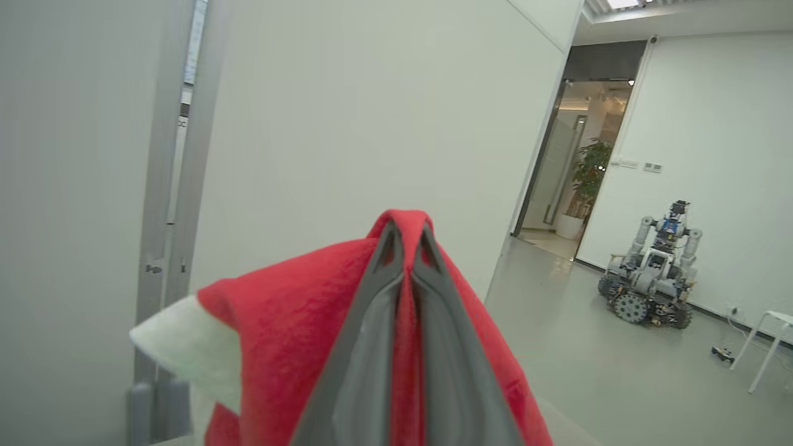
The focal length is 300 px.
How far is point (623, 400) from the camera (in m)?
1.340
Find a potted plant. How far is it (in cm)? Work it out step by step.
Position in the image: (596, 153)
Edges: (568, 238), (598, 138)
Size in pixels = sqrt((598 - 568)^2 + (238 - 138)^2) = 104 px
Physical size ≈ 130.2 cm
Distance = focal length * physical size / size in pixels = 300 * 130.2 / 104 = 375.6 cm
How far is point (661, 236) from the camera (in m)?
2.330
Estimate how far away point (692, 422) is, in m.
1.259
